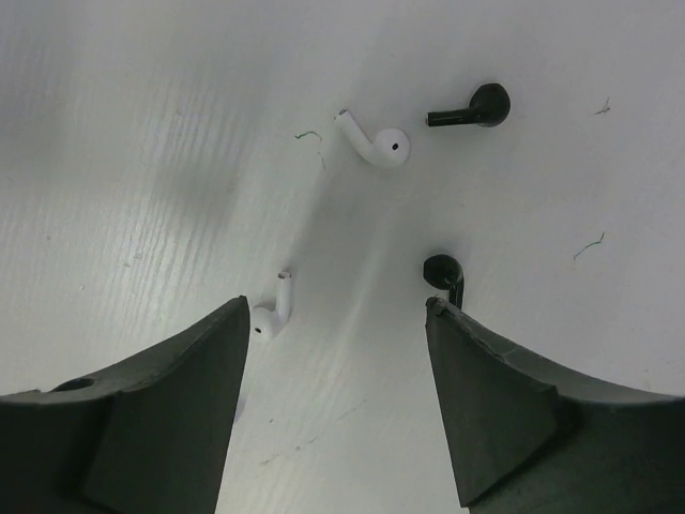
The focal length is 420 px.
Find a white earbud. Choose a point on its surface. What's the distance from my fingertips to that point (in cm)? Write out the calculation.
Where the fingertips would meet: pixel (337, 305), depth ≈ 14.9 cm
White earbud: pixel (389, 150), depth ≈ 16.4 cm
Ahead = object depth - fingertip depth = 16.4 - 14.9 = 1.5 cm
Right of the fingertips ≈ 2.0 cm
Down from the fingertips ≈ -5.9 cm
Total distance = sqrt(ahead^2 + right^2 + down^2) = sqrt(1.5^2 + 2.0^2 + (-5.9)^2) = 6.4 cm
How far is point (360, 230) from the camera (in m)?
0.182
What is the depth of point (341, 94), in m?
0.168
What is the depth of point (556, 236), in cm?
18.7
